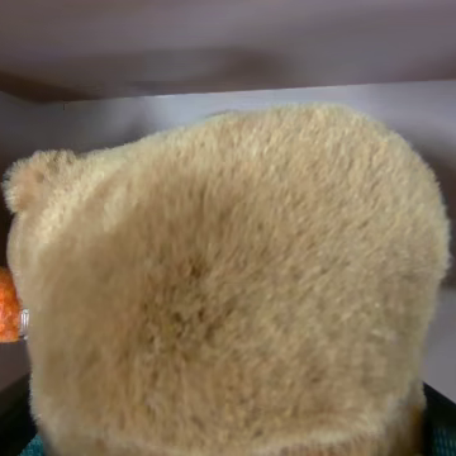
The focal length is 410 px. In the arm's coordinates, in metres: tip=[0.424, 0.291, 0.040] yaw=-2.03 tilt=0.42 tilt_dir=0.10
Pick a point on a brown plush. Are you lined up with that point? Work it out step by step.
Brown plush: at (229, 245)
Spot straight below the gripper: (252, 320)
Gap right in the picture ≈ 0.008 m (as if seen from straight overhead; perspective puts the point's pixel left of the landing spot)
Gap up in the picture ≈ 0.034 m
Picture right, in the arm's axes = (cos(yaw), sin(yaw)) = (cos(-2.03), sin(-2.03)) = (-0.443, -0.896)
Picture up, in the arm's axes = (-sin(yaw), cos(yaw)) = (0.896, -0.443)
Move = gap right * picture right + gap up * picture up = 0.008 * (-0.443, -0.896) + 0.034 * (0.896, -0.443) = (0.027, -0.022) m
Target = tip + move = (0.424, 0.291) + (0.027, -0.022) = (0.451, 0.269) m
Length of the move = sqrt(0.027^2 + (-0.022)^2) = 0.035 m
Lined up (within 0.02 m)? 0.035 >= 0.02, so no
